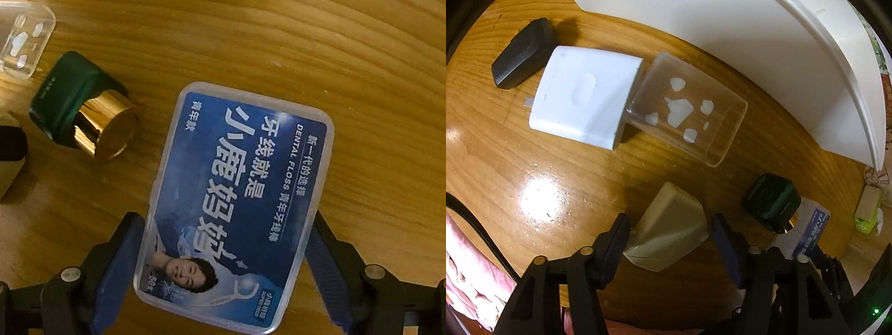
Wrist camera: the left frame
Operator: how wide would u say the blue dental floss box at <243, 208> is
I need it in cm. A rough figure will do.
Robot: ~6 cm
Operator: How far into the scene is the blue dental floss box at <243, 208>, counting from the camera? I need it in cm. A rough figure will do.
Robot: ~9 cm
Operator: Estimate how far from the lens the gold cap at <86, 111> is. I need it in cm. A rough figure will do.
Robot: ~11 cm
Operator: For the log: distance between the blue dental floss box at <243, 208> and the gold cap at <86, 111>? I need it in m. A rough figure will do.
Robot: ~0.07 m
